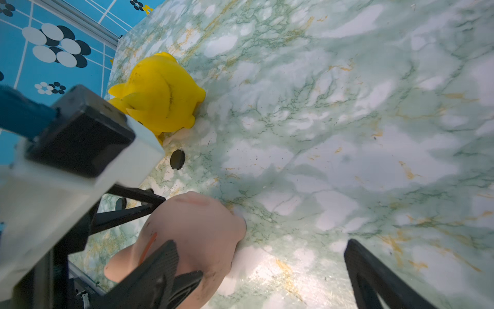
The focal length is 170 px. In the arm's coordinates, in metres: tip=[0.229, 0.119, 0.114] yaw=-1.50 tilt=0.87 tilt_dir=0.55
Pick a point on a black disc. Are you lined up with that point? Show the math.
Black disc: at (177, 159)
Spot straight below the gripper: (305, 228)
Error right in the image ≈ -0.217 m
Error up in the image ≈ 0.094 m
Image right, in the arm's axes = (cos(yaw), sin(yaw)) = (cos(-1.50), sin(-1.50)) = (0.071, -0.997)
Image up, in the arm's axes = (-sin(yaw), cos(yaw)) = (0.997, 0.071)
Move = error right · image right + error up · image up = -0.217 · (0.071, -0.997) + 0.094 · (0.997, 0.071) = (0.078, 0.223) m
New position = tip + move = (0.229, 0.119) + (0.078, 0.223) = (0.307, 0.342) m
Length of the move = √(0.078² + 0.223²) = 0.236 m
Lined up (within 0.02 m)? 0.236 ≥ 0.02, so no
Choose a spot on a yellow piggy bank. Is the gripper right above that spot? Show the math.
Yellow piggy bank: at (160, 95)
Spot straight below the gripper: (305, 228)
Error right in the image ≈ -0.178 m
Error up in the image ≈ 0.162 m
Image right, in the arm's axes = (cos(yaw), sin(yaw)) = (cos(-1.50), sin(-1.50)) = (0.071, -0.997)
Image up, in the arm's axes = (-sin(yaw), cos(yaw)) = (0.997, 0.071)
Move = error right · image right + error up · image up = -0.178 · (0.071, -0.997) + 0.162 · (0.997, 0.071) = (0.149, 0.189) m
New position = tip + move = (0.229, 0.119) + (0.149, 0.189) = (0.378, 0.308) m
Length of the move = √(0.149² + 0.189²) = 0.241 m
Lined up (within 0.02 m)? 0.241 ≥ 0.02, so no
